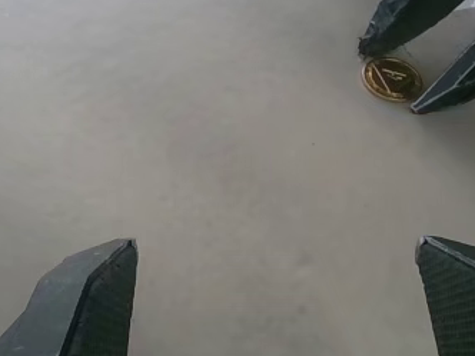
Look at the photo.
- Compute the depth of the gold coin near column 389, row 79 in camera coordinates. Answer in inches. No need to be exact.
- The range from the camera to the gold coin near column 389, row 79 is 8 inches.
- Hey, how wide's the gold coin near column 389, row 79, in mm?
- The breadth of the gold coin near column 389, row 79 is about 22 millimeters.
